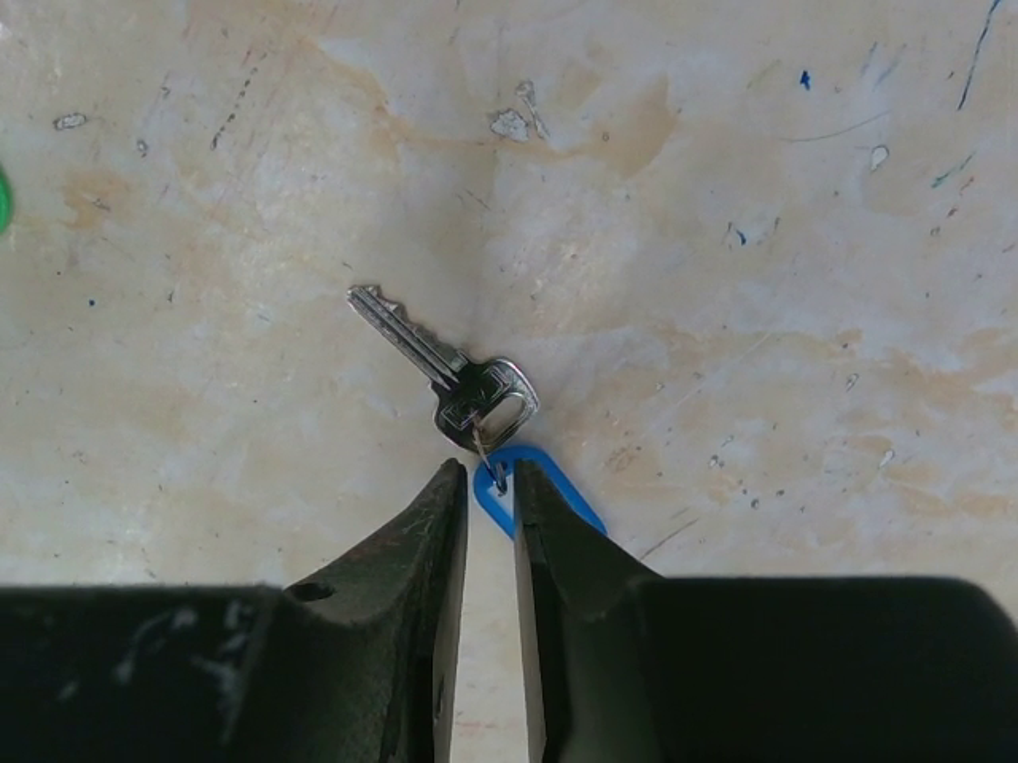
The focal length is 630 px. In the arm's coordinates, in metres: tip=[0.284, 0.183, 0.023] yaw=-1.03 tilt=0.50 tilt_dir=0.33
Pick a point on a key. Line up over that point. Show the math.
Key: at (471, 388)
Spot straight below the gripper: (489, 451)
Offset right in the image ≈ -0.004 m
Offset up in the image ≈ 0.017 m
Image right, in the arm's axes = (cos(yaw), sin(yaw)) = (cos(-1.03), sin(-1.03)) = (0.515, -0.857)
Image up, in the arm's axes = (-sin(yaw), cos(yaw)) = (0.857, 0.515)
Move = offset right × image right + offset up × image up = -0.004 × (0.515, -0.857) + 0.017 × (0.857, 0.515) = (0.013, 0.012) m
Target = tip + move = (0.284, 0.183) + (0.013, 0.012) = (0.297, 0.195) m
Distance to move = √(0.013² + 0.012²) = 0.018 m
Lined up already (within 0.02 m)? 0.018 < 0.02, so yes
